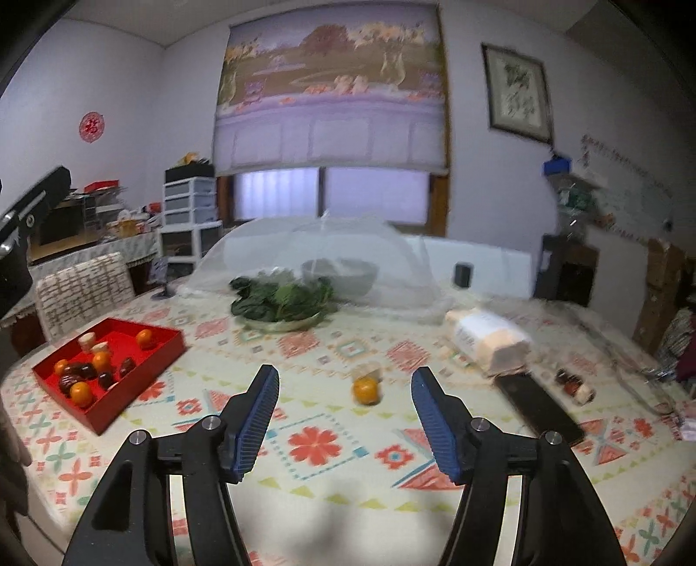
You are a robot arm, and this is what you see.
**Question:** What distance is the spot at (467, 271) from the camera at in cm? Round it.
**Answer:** 65 centimeters.

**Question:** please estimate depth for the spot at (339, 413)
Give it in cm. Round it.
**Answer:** 28 centimeters.

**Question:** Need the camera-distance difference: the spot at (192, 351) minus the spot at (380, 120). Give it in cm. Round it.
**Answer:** -87 centimeters.

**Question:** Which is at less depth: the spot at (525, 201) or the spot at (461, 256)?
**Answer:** The spot at (461, 256).

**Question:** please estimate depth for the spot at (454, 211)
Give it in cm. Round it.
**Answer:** 137 centimeters.

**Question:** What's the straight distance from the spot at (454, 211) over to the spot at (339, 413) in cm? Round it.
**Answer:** 141 centimeters.

